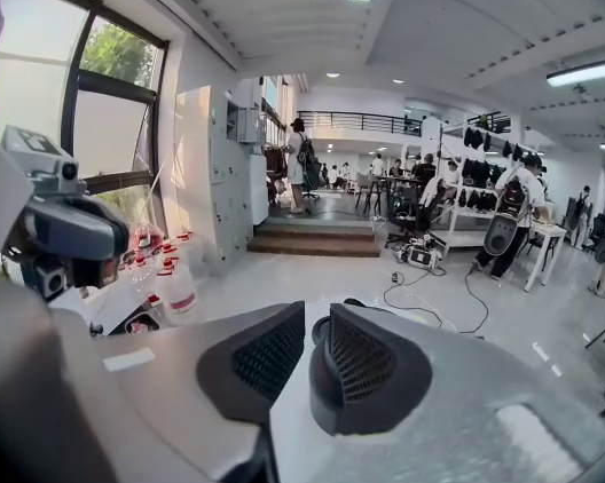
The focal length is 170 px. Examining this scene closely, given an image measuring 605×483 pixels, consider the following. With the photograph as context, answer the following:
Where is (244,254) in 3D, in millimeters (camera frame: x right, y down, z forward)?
(-758, 180, 2247)

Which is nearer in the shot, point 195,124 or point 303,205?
point 195,124

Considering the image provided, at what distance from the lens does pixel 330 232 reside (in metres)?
2.47

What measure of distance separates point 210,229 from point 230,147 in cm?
88.8

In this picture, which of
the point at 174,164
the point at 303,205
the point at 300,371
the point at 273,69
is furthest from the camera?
the point at 303,205

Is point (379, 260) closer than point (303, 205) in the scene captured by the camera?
Yes

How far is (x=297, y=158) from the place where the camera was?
2.55 metres

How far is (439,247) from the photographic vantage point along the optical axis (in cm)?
216.0

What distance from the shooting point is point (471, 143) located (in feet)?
4.58

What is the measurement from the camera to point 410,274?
173.2 cm

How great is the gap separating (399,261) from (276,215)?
2.08 m

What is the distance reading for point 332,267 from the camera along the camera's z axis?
6.440 ft

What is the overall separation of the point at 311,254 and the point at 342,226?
0.81 metres

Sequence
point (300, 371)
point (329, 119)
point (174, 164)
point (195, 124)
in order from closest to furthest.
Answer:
point (300, 371)
point (195, 124)
point (174, 164)
point (329, 119)

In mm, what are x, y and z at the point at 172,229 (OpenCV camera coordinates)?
(-1408, -96, 1660)

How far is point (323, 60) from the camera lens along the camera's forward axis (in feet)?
5.38

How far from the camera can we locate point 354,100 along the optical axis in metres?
3.36

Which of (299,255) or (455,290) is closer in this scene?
(455,290)

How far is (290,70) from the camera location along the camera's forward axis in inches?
70.26

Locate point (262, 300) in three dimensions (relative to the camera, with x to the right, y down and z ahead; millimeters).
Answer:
(-348, 520, 1501)

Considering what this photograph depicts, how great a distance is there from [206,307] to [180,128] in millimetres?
1619

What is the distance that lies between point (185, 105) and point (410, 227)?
9.679ft

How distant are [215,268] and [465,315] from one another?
2.40 meters
